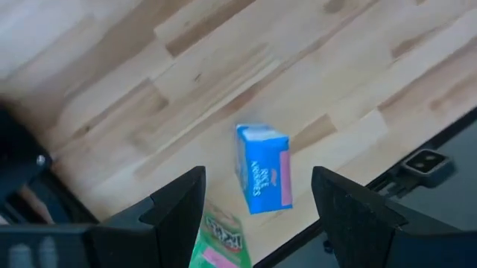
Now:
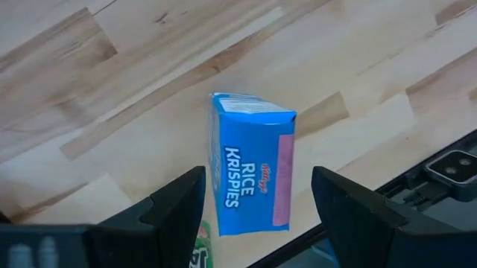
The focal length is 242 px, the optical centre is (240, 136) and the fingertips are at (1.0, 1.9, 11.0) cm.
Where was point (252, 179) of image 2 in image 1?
[267, 178]
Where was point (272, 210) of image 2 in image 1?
[280, 195]
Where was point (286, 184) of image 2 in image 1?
[287, 179]
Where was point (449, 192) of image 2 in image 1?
[420, 181]
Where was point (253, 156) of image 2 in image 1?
[266, 165]
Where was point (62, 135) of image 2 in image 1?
[134, 162]
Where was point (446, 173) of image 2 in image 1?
[418, 167]
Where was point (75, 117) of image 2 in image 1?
[143, 150]
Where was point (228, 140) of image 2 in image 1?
[251, 157]
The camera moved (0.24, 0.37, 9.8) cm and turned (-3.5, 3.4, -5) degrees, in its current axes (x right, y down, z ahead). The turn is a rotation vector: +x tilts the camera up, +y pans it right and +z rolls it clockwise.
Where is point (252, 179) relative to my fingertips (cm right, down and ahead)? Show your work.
In image 1: (267, 178)
Lens distortion: small
With the camera's turn undone = (267, 178) rotated by (3.5, -3.4, 5) degrees = (249, 164)
Disparity in y = 164 - 179 = -15 px
Pixels from centre = 164 - 136 = 28 px
Depth = (focal length * move down - pixels from centre * move ahead) / disparity = (242 * 0.37 - 28 * 9.8) / (-15) = (89.54 - 274.4) / (-15) = -184.86 / (-15) = 12.3 cm
Right of the camera = (x - centre x) * depth / focal length = (252 - 240) * 12.3 / 242 = 0.6 cm
Down from the camera = (y - centre y) * depth / focal length = (179 - 136) * 12.3 / 242 = 2.2 cm
From the fingertips = (right, down, depth) - fingertips = (0.6, 2.2, 12.3) - (1.0, 1.9, 11.0) = (-0.4, 0.3, 1.3) cm
Would the fingertips close on that exact spot? maybe
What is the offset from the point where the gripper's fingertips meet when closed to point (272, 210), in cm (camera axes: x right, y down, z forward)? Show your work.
In image 1: (280, 195)
Lens distortion: small
With the camera's turn undone = (280, 195) rotated by (3.5, -3.4, 5) degrees = (260, 182)
Disparity in y = 182 - 210 = -28 px
Pixels from centre = 182 - 136 = 46 px
Depth = (focal length * move down - pixels from centre * move ahead) / disparity = (242 * 0.37 - 46 * 9.8) / (-28) = (89.54 - 450.8) / (-28) = -361.26 / (-28) = 12.9 cm
Right of the camera = (x - centre x) * depth / focal length = (272 - 240) * 12.9 / 242 = 1.7 cm
Down from the camera = (y - centre y) * depth / focal length = (210 - 136) * 12.9 / 242 = 3.9 cm
From the fingertips = (right, down, depth) - fingertips = (1.7, 3.9, 12.9) - (1.0, 1.9, 11.0) = (0.7, 2.0, 1.9) cm
Would the fingertips close on that exact spot? no
